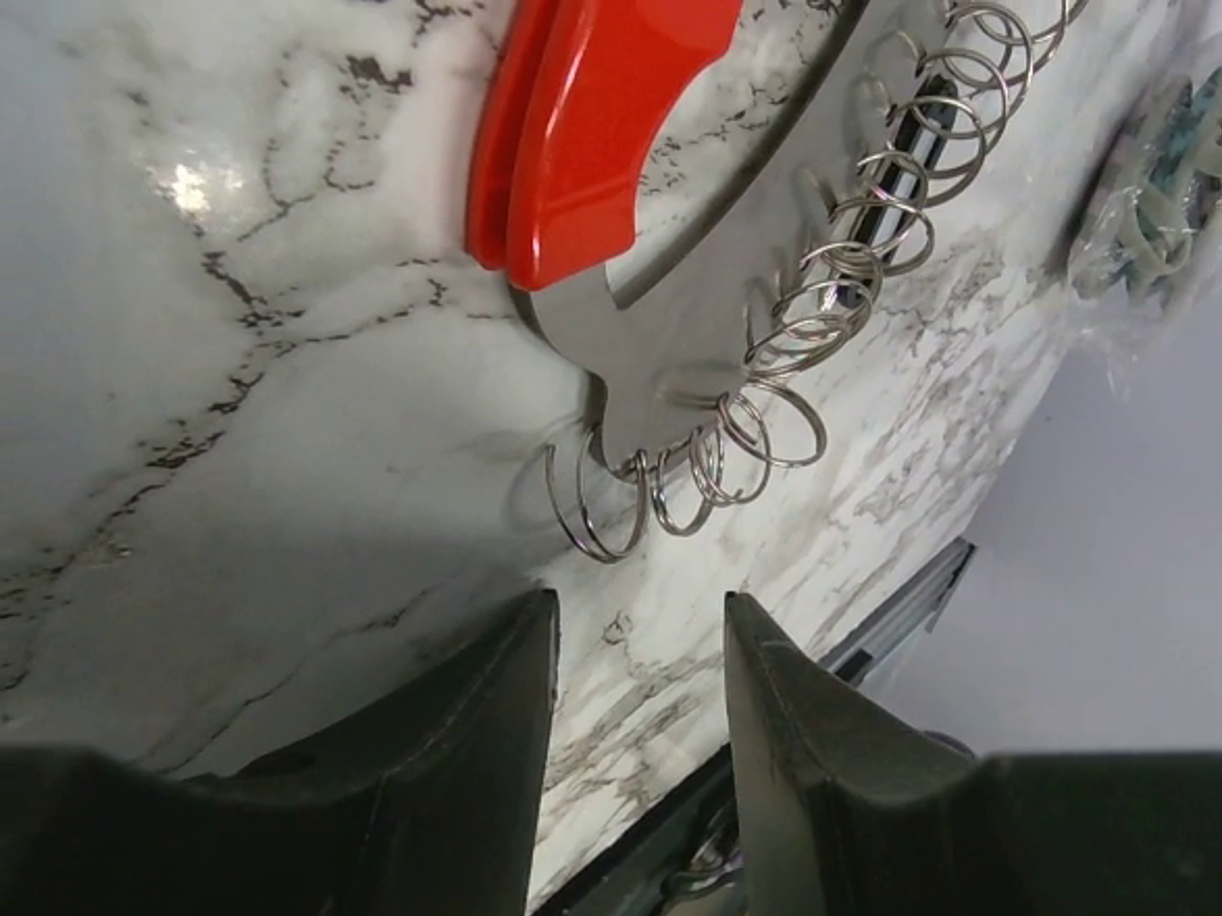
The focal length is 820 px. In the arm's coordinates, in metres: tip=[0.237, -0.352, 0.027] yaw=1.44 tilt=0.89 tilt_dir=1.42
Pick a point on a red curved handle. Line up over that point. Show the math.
Red curved handle: pixel (621, 61)
Going straight down, the gripper lands at: (577, 570)
Error right in the image ≈ 0.008 m
Error up in the image ≈ 0.092 m
Image right, in the arm's axes = (cos(yaw), sin(yaw)) = (cos(1.44), sin(1.44)) = (0.130, 0.991)
Image up, in the arm's axes = (-sin(yaw), cos(yaw)) = (-0.991, 0.130)
Move = error right × image right + error up × image up = 0.008 × (0.130, 0.991) + 0.092 × (-0.991, 0.130) = (-0.090, 0.020) m
New position = tip + move = (0.237, -0.352) + (-0.090, 0.020) = (0.147, -0.332) m
Length of the move = √((-0.090)² + 0.020²) = 0.092 m
Lined up already (within 0.02 m)? 0.092 ≥ 0.02, so no
